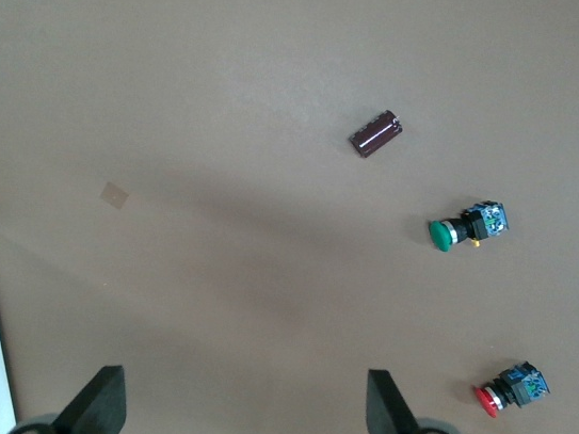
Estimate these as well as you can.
What's the range from the camera to the point at [374, 66] in centimeters? Leave out the unit.

47.0

Give the depth of the point at [392, 50] relative to the camera. Use centimeters. Leave out the unit.

46.7

What is the Euclidean distance between the point at [44, 319] and the point at [492, 314] in centimeters? Leave out the unit.

57.9

Tell me the distance from the viewpoint to the point at [44, 319]. Use centimeters. Leave out the unit.

52.9

Hey, which is nearer the camera, the point at [498, 44] or the point at [223, 399]?

point at [498, 44]

